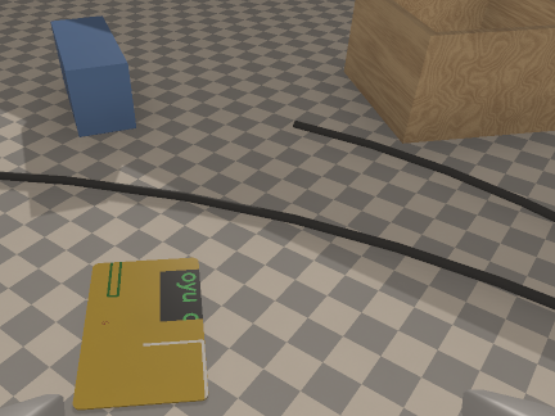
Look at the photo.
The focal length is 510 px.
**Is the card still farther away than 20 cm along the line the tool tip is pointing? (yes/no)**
No.

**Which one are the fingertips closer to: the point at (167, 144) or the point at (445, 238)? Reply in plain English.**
Out of the point at (167, 144) and the point at (445, 238), the TCP is closer to the point at (445, 238).

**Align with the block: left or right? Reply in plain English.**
The side of the gripper that the block is on is the left.

